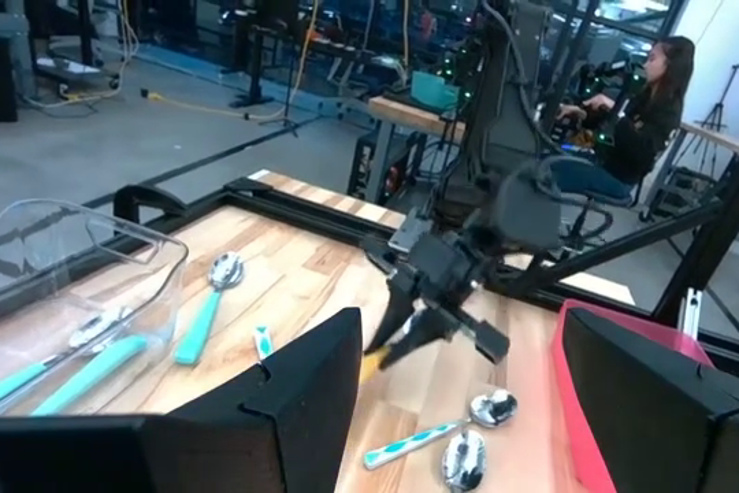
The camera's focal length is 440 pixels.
How far to the side of the end effector does the teal handle located at <115, 355> lie? (Unit: cm) Leave out the unit. Use signs: + is right.
Answer: -29.2
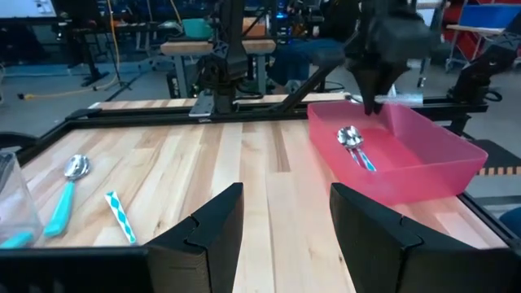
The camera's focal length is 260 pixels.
How far to the side of the end effector does the red tray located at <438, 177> lie? (Unit: cm) Leave out the unit. Count right as positive.
Answer: 22.6
